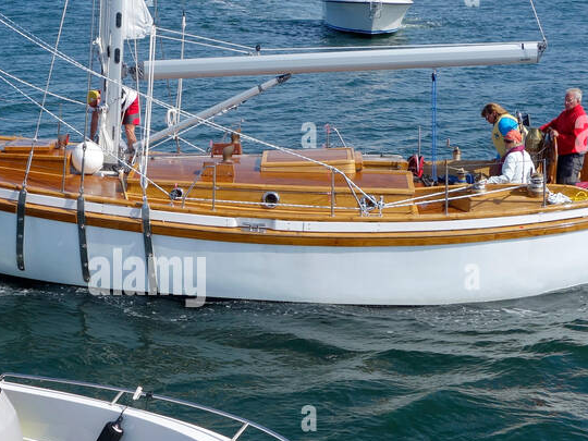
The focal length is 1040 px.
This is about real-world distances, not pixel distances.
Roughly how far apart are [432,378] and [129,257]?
476 cm

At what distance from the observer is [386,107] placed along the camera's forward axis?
3282cm

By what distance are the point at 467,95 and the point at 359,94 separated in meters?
3.47

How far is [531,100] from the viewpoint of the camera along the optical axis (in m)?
34.3

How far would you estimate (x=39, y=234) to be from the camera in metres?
15.4

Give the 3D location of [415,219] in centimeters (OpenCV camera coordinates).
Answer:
(172, 0, 1550)

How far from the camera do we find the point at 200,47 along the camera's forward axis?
136 ft

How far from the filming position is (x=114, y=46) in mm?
16040

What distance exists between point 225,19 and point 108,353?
4054cm

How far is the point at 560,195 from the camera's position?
16426 mm

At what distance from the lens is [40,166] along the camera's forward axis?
15.8 metres

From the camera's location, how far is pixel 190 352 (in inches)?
560

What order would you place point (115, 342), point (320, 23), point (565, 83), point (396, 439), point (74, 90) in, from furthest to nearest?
point (320, 23), point (565, 83), point (74, 90), point (115, 342), point (396, 439)

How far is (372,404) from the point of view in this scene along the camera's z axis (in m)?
13.0

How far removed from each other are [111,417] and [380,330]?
22.0 feet

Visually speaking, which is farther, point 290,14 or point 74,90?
point 290,14

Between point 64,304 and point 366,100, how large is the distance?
19.7 m

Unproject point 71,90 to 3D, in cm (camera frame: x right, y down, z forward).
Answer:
(-681, -399, 3188)

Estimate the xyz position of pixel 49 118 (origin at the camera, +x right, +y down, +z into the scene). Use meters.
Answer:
(-6.81, -2.88, 28.91)

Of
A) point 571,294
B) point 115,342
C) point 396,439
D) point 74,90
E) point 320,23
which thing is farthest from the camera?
point 320,23

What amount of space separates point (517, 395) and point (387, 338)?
2.20m

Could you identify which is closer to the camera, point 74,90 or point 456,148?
point 456,148

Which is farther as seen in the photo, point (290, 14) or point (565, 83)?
point (290, 14)
